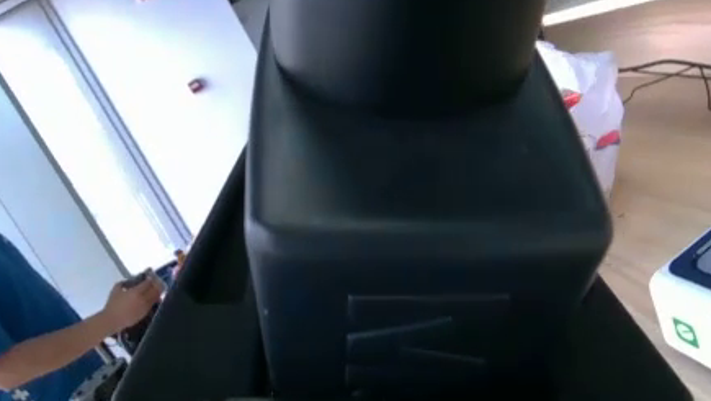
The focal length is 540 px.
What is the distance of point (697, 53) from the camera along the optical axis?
688 mm

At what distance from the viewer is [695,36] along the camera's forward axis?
2.228 feet

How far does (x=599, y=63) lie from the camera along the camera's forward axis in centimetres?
47.1

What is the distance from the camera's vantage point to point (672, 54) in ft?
2.396
